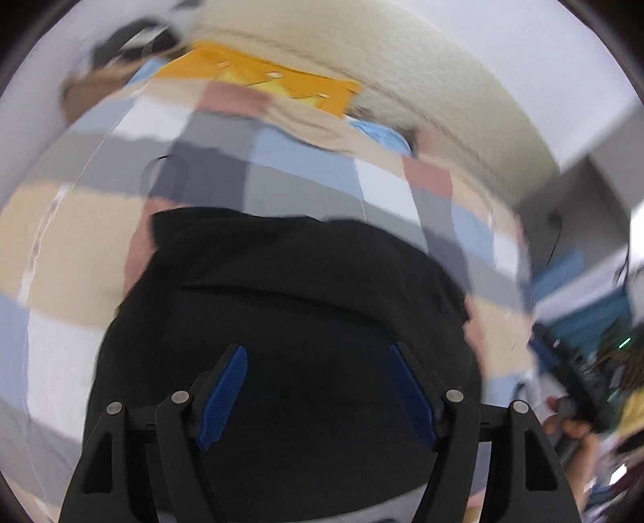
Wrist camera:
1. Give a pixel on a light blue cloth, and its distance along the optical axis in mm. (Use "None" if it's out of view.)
(382, 133), 735 mm
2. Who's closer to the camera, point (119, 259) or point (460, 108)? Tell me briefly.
Looking at point (119, 259) and point (460, 108), the camera sits closer to point (119, 259).
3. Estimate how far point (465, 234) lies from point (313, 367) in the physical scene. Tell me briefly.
The estimated distance from point (465, 234) to point (313, 367) is 713 mm.
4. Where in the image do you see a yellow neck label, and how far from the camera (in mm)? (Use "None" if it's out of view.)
None
